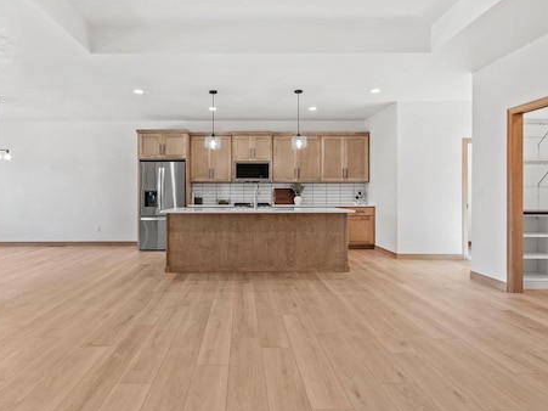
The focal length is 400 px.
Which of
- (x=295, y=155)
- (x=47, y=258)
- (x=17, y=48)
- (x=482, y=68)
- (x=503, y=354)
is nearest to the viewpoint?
(x=503, y=354)

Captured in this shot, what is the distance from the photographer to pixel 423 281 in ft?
16.7

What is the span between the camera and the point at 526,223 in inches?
201

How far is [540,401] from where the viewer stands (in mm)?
2179

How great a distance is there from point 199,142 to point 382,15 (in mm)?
4665

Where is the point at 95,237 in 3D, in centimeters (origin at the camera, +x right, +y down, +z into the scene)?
(-375, 67, 816)

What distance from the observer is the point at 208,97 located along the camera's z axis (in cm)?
626

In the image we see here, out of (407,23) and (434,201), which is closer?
(407,23)

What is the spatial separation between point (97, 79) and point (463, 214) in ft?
20.0

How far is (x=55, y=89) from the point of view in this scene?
5.71 meters

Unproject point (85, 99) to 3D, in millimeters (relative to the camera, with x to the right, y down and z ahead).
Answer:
(-3104, -1754, 6316)

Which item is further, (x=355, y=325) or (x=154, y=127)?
(x=154, y=127)

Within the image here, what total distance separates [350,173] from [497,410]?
6.27 m

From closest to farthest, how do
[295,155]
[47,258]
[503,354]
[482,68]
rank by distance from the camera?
1. [503,354]
2. [482,68]
3. [47,258]
4. [295,155]

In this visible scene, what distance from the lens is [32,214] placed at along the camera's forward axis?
809 centimetres

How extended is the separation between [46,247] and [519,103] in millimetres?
8315

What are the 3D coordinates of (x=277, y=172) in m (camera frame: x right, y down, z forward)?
(0.06, -0.69, 8.02)

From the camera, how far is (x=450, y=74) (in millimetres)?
5179

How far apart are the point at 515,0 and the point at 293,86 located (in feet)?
9.83

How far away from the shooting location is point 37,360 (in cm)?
258

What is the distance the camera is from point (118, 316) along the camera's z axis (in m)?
3.52

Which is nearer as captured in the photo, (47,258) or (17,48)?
(17,48)

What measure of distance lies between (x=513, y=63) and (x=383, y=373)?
149 inches
